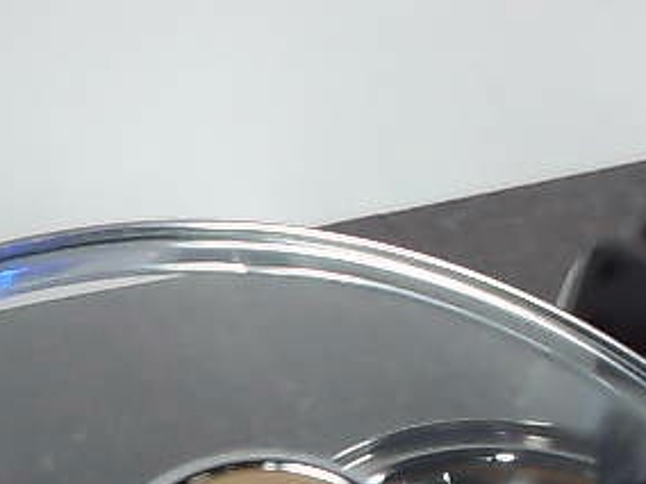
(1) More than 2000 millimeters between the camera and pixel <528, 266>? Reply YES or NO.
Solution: NO
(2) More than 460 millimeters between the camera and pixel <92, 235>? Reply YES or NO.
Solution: NO
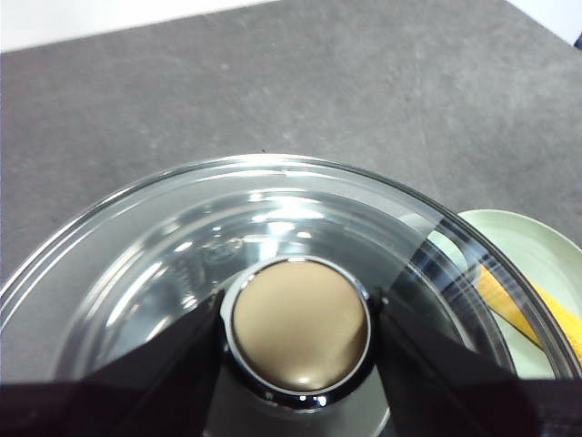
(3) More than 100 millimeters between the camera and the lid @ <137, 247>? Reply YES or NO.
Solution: YES
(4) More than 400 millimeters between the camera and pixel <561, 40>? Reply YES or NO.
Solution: YES
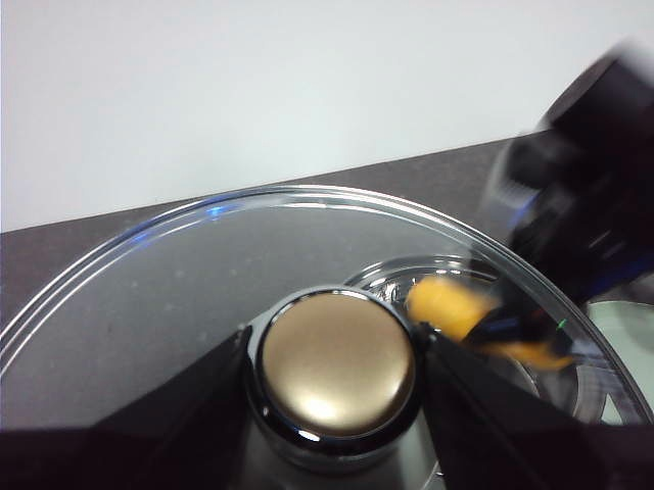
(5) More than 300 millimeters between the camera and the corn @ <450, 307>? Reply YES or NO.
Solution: NO
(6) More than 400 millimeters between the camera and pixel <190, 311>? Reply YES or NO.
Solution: NO
